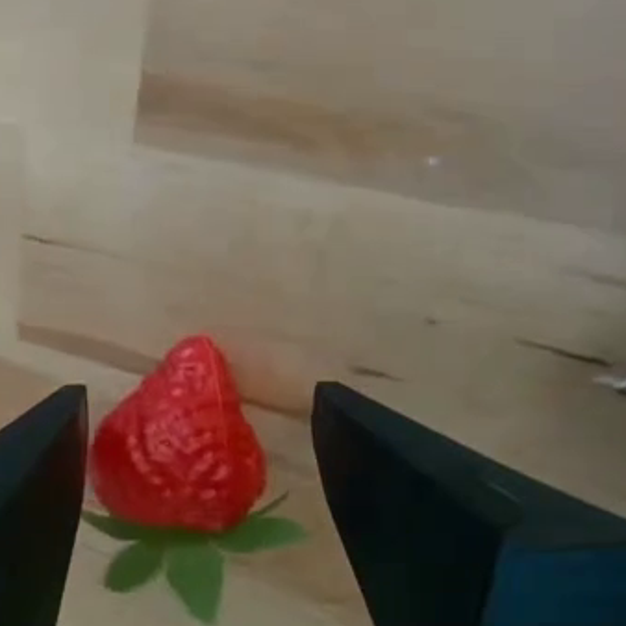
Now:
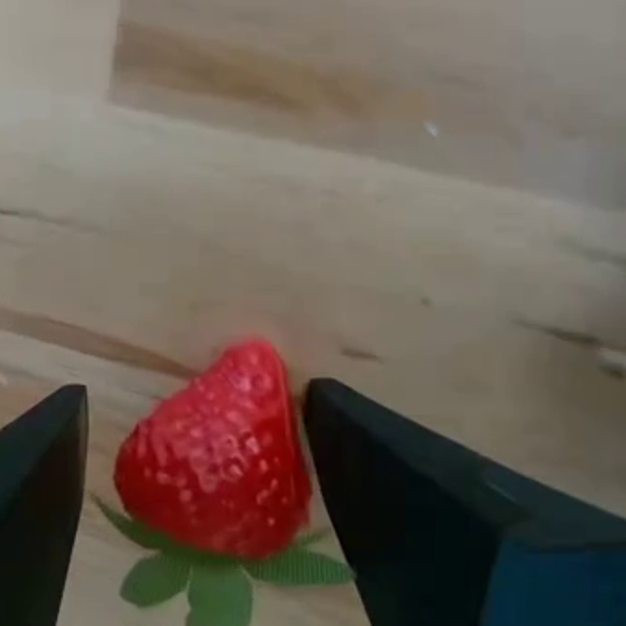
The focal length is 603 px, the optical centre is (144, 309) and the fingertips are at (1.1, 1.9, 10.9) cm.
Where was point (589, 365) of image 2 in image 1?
[593, 385]
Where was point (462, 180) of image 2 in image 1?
[464, 209]
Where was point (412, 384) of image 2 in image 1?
[421, 399]
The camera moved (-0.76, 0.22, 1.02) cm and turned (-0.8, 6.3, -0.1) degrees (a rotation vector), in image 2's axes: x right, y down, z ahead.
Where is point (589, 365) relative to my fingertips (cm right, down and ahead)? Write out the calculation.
Match in image 1: (593, 385)
Lens distortion: small
Without the rotation = (593, 385) rotated by (0.8, -6.3, 0.1) degrees = (497, 372)
Shift in x = 497 - 589 = -92 px
Pixels from centre = 497 - 144 = 353 px
Depth = (focal length × move right - pixels from centre × move ahead) / shift = (603 × (-0.76) - 353 × 1.02) / (-92) = (-458.28 - 360.06) / (-92) = -818.34 / (-92) = 8.9 cm
Right of the camera = (x - centre x) × depth / focal length = (589 - 144) × 8.9 / 603 = 6.6 cm
Down from the camera = (y - centre y) × depth / focal length = (365 - 309) × 8.9 / 603 = 0.8 cm
From the fingertips = (right, down, depth) - fingertips = (6.6, 0.8, 8.9) - (1.1, 1.9, 10.9) = (5.5, -1.1, -2.0) cm
Between the fingers? no
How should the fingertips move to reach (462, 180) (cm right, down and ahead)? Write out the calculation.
Match in image 1: (464, 209)
Lens distortion: small
Without the rotation = (464, 209) rotated by (0.8, -6.3, 0.1) degrees = (384, 206)
Shift in x = 384 - 462 = -78 px
Pixels from centre = 384 - 144 = 240 px
Depth = (focal length × move right - pixels from centre × move ahead) / shift = (603 × (-0.76) - 240 × 1.02) / (-78) = (-458.28 - 244.8) / (-78) = -703.08 / (-78) = 9.0 cm
Right of the camera = (x - centre x) × depth / focal length = (462 - 144) × 9.0 / 603 = 4.7 cm
Down from the camera = (y - centre y) × depth / focal length = (180 - 309) × 9.0 / 603 = -1.9 cm
From the fingertips = (right, down, depth) - fingertips = (4.7, -1.9, 9.0) - (1.1, 1.9, 10.9) = (3.6, -3.8, -1.9) cm
Between the fingers? no
